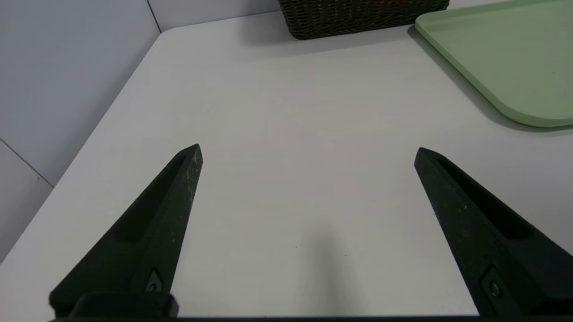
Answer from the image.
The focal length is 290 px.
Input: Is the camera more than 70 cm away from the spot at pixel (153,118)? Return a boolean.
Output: False
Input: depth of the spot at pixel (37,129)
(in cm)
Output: Its depth is about 29.0 cm.
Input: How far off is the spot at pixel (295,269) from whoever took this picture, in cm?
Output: 18.7 cm from the camera.
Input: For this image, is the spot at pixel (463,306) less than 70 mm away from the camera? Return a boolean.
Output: False
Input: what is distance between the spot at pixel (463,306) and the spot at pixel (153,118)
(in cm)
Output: 34.2 cm or so.
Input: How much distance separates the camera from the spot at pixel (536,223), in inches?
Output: I'd estimate 7.3 in.
